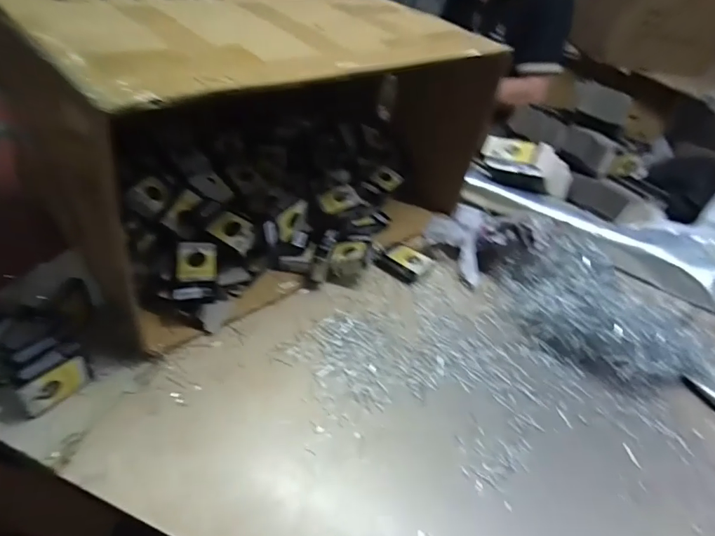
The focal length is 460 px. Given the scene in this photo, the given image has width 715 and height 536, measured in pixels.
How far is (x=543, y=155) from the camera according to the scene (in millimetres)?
877

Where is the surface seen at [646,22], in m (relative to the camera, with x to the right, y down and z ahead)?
(1.084, -0.921, 1.826)

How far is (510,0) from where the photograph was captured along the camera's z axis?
1249mm

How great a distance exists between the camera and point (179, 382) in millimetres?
515

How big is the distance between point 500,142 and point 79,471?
2.826 feet

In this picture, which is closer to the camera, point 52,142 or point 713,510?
point 713,510

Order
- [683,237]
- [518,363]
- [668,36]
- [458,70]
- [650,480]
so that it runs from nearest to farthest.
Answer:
[650,480]
[518,363]
[458,70]
[683,237]
[668,36]

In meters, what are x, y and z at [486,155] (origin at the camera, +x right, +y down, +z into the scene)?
(0.252, -0.220, 0.926)

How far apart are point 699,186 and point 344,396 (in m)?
0.984

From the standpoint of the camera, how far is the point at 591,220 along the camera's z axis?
85.0 cm

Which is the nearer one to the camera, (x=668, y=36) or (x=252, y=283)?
(x=252, y=283)

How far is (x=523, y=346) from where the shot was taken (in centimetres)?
63.8

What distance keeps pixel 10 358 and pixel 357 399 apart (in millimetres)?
368

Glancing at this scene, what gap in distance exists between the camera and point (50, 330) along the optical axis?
0.484 metres

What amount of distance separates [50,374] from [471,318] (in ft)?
1.742

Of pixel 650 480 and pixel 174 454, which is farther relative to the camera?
pixel 650 480

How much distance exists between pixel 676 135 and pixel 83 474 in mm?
2396

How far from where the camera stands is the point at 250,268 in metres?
0.637

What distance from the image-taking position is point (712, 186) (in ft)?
3.454

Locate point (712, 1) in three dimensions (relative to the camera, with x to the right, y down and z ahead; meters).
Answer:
(1.218, -0.912, 1.685)

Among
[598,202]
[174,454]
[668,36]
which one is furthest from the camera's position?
[668,36]

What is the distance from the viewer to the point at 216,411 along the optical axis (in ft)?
1.623

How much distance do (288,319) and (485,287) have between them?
1.061 feet
